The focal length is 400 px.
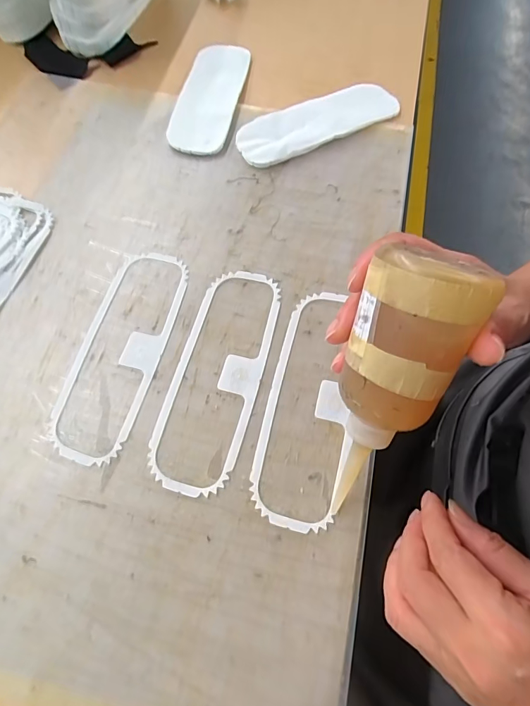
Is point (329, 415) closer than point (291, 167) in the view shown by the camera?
Yes

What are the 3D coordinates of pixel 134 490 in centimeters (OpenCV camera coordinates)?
(-9.4, 10.0, 29.1)

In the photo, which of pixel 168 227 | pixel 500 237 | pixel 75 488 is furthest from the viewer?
pixel 500 237

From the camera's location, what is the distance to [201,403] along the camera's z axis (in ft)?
1.040

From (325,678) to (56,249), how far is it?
40.1 centimetres

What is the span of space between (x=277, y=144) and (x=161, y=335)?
9.58 inches

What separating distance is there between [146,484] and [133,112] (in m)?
0.413

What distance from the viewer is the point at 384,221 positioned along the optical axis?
1.273 ft

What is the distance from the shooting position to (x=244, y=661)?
0.251 metres

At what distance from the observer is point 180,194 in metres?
0.411

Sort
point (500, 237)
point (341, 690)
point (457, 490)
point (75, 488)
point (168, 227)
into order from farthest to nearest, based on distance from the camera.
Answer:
point (500, 237) → point (168, 227) → point (457, 490) → point (75, 488) → point (341, 690)

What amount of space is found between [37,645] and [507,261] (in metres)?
1.563

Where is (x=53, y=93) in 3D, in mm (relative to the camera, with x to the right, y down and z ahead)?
(-246, -302, 468)

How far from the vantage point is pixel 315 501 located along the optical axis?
28.7 cm

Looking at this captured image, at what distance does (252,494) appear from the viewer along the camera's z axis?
11.34 inches

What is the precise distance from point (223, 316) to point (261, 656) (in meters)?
0.245

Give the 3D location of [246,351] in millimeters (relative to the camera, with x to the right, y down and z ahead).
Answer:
(-16, -1, 336)

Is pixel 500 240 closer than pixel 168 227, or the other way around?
pixel 168 227

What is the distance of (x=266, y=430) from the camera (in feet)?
1.012

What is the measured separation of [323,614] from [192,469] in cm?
12.8

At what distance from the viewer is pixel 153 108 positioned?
1.509 feet

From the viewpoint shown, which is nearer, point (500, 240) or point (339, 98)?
point (339, 98)

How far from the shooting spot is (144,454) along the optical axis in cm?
30.1
